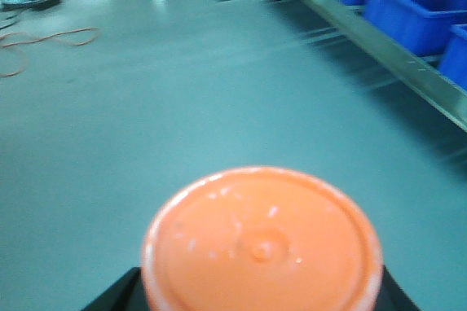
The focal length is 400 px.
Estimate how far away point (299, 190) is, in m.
0.10
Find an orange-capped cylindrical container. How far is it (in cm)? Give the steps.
Position in the image: (263, 260)
Edges: (143, 278), (380, 278)
Span in pixels = 380 - 143 = 237 px
Real span ~ 4.8 cm
Depth = focal length * real span / span in pixels = 400 * 4.8 / 237 = 8.1 cm
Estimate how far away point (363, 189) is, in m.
1.52
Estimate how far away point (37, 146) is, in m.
1.58
